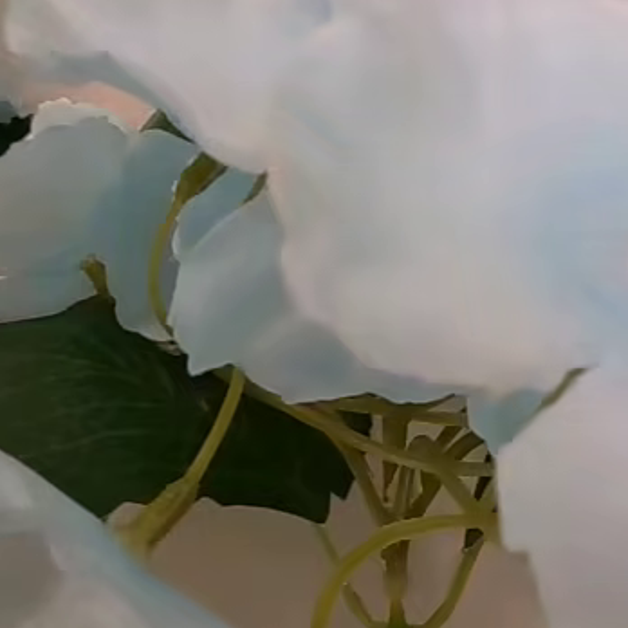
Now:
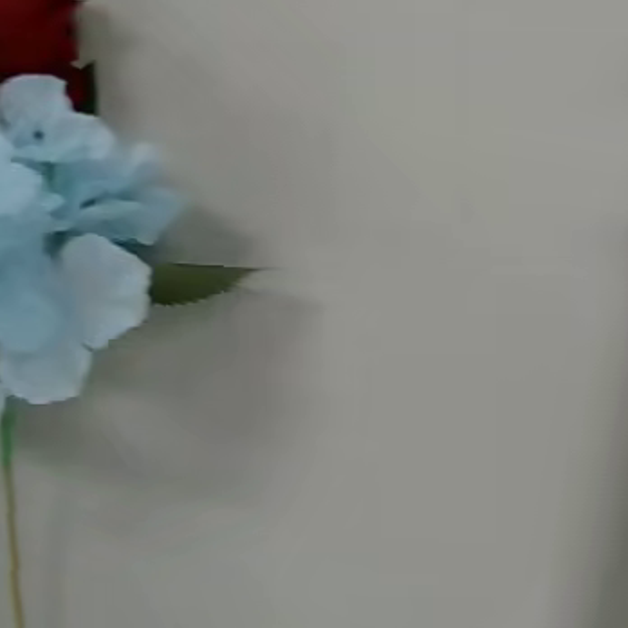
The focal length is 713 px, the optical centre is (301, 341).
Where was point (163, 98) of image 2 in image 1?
out of view
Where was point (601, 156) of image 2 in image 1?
out of view
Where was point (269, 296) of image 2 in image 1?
out of view
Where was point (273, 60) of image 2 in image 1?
out of view
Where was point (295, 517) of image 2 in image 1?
out of view
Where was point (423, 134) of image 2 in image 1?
out of view
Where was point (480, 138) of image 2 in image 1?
out of view
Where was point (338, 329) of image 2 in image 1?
out of view
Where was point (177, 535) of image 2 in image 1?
out of view
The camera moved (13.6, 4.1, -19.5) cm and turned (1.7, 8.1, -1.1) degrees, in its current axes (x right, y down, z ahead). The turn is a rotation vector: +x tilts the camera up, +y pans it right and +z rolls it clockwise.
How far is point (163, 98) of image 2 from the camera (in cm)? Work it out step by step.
Match in image 1: out of view, so can't triangulate
Depth ~ 33.7 cm
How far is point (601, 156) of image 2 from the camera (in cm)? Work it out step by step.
Match in image 1: out of view, so can't triangulate
Depth ~ 28.0 cm
